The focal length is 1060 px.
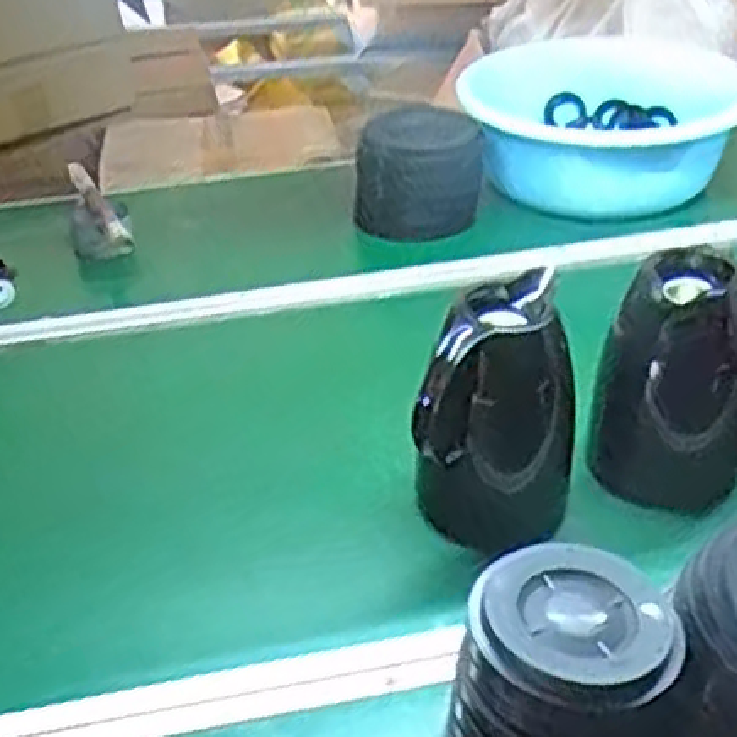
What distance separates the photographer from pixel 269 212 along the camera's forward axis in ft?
4.595

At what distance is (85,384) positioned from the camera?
1079mm

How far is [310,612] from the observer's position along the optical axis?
2.731 ft

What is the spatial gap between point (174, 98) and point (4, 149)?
349mm

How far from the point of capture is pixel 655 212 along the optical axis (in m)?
1.419

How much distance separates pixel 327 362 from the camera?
3.576ft

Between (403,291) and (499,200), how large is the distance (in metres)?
0.264

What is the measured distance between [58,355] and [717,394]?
652mm

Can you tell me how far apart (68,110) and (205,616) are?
1300 millimetres

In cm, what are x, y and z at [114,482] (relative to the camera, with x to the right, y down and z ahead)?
(-24.1, 10.8, 99.5)

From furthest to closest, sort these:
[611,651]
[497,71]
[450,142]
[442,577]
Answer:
1. [497,71]
2. [450,142]
3. [442,577]
4. [611,651]

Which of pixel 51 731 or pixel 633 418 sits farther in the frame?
pixel 633 418

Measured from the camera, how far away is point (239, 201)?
1375 millimetres

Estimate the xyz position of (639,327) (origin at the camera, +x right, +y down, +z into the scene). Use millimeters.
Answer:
(224, -34, 896)

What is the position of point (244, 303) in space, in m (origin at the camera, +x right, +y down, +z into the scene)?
(-0.141, -0.074, 1.199)

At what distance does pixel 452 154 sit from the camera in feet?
4.380

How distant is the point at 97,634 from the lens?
2.802 ft

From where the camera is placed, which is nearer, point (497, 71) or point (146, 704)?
point (146, 704)

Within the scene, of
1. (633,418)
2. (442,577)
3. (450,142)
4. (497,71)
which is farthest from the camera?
(497,71)

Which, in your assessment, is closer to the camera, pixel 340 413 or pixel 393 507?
pixel 393 507

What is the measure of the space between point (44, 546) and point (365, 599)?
0.983 feet

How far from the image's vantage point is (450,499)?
88.1cm

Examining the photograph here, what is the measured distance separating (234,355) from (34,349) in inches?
8.60
